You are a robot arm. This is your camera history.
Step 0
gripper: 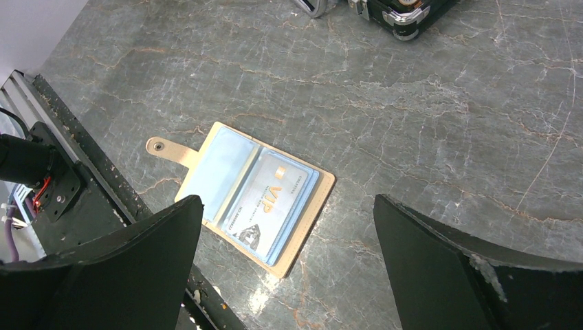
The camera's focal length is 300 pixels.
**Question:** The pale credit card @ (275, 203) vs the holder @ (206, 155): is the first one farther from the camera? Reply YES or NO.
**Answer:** NO

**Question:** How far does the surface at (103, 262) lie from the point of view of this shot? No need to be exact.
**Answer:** 7 cm

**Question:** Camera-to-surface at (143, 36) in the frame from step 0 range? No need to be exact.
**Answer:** 46 cm

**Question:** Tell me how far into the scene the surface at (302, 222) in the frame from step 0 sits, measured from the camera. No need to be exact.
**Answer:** 27 cm

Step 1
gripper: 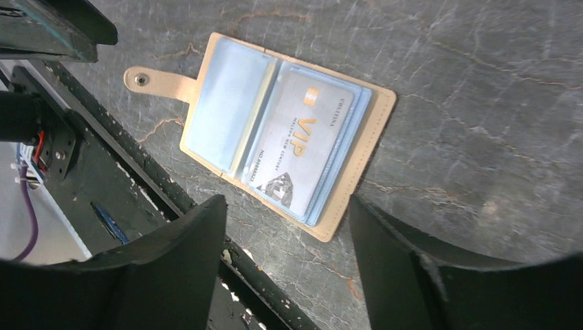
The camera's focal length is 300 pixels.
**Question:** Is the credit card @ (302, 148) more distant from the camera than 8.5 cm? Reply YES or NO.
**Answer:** YES

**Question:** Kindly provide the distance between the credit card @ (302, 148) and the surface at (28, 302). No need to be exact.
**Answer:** 17 cm

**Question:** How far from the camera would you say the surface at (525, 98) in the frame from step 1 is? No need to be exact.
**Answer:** 15 cm

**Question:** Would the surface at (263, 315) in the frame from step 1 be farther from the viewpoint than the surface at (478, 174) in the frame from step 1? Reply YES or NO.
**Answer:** YES

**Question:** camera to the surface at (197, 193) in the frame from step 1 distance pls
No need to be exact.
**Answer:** 26 cm

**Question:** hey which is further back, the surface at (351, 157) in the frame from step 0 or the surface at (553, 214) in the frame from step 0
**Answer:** the surface at (351, 157) in the frame from step 0

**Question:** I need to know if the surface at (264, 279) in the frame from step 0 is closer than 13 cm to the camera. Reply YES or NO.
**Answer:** NO

